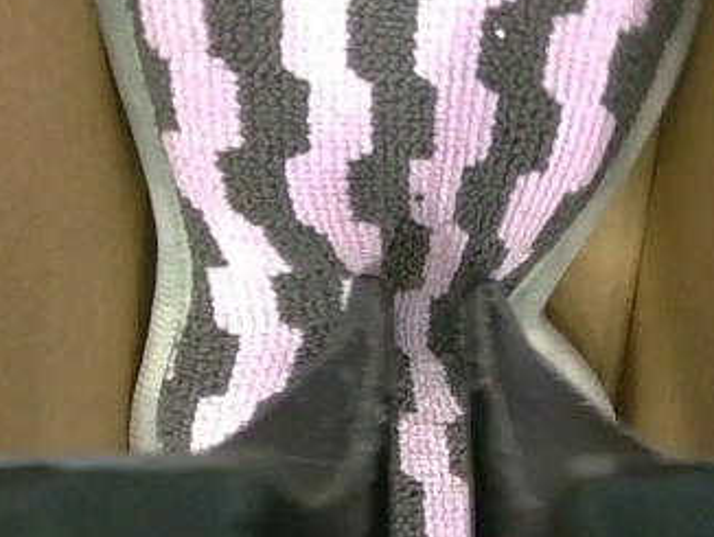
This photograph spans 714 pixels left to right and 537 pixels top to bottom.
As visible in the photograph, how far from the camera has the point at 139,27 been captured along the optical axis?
122 mm

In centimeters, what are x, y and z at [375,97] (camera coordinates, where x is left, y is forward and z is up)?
(-0.3, 12.1, 2.4)

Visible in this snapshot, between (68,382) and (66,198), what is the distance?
29mm

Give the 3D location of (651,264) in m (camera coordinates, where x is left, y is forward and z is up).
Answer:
(-0.050, 0.142, 0.001)

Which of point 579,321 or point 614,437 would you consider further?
point 579,321

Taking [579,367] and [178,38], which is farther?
[579,367]

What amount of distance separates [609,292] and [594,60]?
0.165 ft

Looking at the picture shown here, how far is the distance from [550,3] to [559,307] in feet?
0.203

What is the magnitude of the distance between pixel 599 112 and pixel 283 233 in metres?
0.052

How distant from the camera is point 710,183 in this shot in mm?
116

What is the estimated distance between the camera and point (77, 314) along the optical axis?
136 mm

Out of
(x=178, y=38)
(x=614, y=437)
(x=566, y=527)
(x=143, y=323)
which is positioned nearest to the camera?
(x=566, y=527)

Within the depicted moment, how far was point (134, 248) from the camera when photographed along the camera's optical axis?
0.506 feet

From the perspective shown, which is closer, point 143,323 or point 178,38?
point 178,38

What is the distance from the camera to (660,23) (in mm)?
117

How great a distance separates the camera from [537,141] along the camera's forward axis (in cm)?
12.4

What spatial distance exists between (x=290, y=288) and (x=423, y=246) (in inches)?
0.90

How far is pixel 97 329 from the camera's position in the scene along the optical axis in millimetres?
144

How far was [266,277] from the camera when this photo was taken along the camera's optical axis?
0.140 meters

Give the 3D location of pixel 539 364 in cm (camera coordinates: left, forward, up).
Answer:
(-2.2, 10.4, -1.2)

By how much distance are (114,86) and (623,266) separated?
0.091 meters

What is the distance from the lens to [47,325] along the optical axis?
127 millimetres

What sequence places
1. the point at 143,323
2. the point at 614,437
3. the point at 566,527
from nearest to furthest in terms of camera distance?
the point at 566,527
the point at 614,437
the point at 143,323
